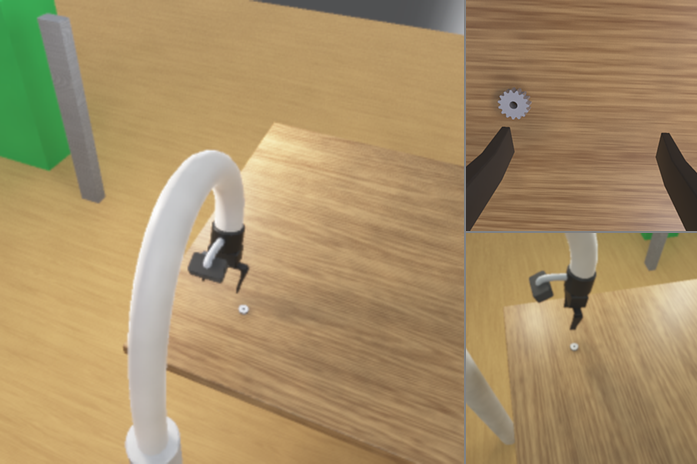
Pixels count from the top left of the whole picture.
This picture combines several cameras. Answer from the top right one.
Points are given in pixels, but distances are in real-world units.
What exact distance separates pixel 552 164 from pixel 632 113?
0.078 metres

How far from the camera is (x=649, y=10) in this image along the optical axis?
0.150m

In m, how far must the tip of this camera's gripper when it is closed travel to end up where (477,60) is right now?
0.104

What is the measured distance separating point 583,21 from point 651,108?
0.079m

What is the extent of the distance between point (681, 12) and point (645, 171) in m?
0.123

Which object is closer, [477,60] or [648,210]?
[477,60]

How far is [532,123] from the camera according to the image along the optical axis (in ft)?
0.603

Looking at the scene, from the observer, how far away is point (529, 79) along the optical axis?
0.559ft

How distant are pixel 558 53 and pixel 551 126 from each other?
56 mm

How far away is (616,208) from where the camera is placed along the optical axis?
8.35 inches

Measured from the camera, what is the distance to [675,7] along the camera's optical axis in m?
0.149

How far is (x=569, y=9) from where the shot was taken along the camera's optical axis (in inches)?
5.98

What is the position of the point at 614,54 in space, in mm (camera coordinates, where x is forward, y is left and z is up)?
(161, -23, 42)

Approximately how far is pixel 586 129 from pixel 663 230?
0.127 meters

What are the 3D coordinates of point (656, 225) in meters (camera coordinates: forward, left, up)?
(0.218, -0.070, -0.103)

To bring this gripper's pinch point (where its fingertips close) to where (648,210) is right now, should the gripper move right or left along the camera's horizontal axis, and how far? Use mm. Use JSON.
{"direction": "right", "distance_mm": 59}

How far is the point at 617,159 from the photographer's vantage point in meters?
0.193

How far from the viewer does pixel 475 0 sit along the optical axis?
0.501 feet

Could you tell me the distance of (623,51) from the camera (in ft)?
0.526

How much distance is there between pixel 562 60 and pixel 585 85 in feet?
0.076

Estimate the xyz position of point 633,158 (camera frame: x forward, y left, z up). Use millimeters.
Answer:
(192, -43, -35)
